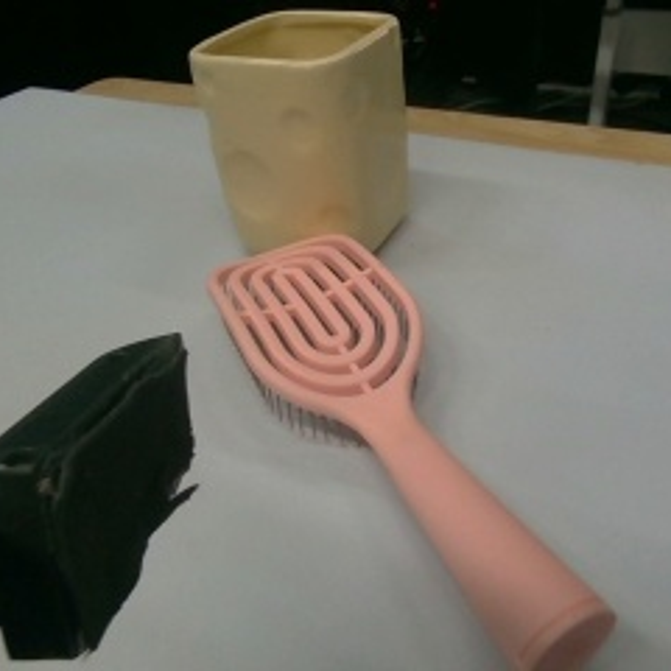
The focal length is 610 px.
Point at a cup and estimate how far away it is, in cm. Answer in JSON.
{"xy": [297, 76], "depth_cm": 25.4}
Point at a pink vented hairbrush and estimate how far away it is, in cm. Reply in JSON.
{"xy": [314, 306], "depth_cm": 25.8}
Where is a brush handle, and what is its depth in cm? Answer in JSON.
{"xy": [546, 616], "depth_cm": 14.9}
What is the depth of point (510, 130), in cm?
49.6
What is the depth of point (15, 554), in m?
0.06
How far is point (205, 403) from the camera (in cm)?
26.1
